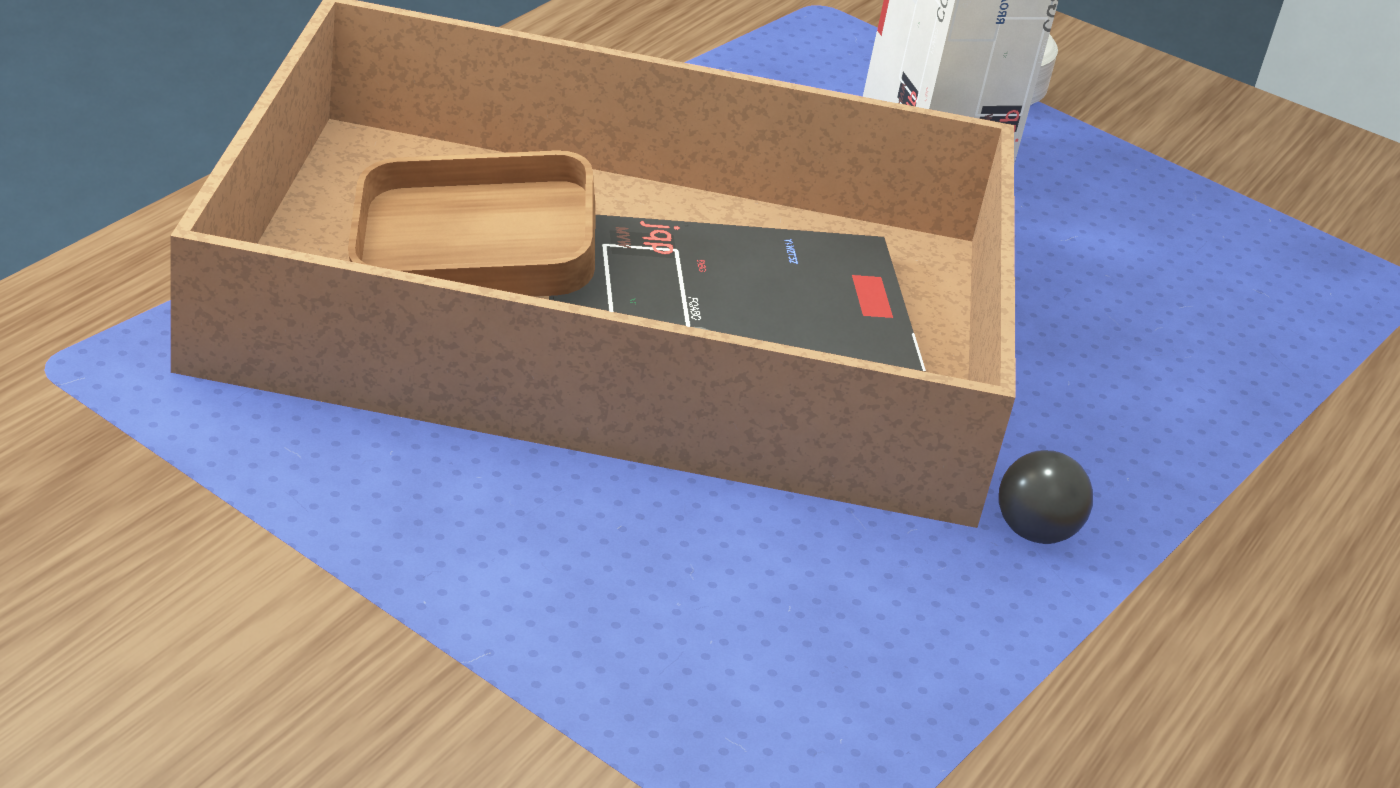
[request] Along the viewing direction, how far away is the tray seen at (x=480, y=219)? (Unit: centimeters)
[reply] The distance between the lens and the tray seen at (x=480, y=219) is 107.2 cm.
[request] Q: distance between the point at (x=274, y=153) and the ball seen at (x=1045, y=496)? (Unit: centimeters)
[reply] Taking depth into account, the point at (x=274, y=153) and the ball seen at (x=1045, y=496) are 42.6 cm apart.
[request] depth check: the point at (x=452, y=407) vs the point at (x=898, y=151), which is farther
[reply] Between the point at (x=898, y=151) and the point at (x=452, y=407), the one that lies farther from the camera is the point at (x=898, y=151).
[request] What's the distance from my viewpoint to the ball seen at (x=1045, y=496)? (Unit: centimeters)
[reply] From the viewpoint of this photo, the ball seen at (x=1045, y=496) is 93.3 cm away.
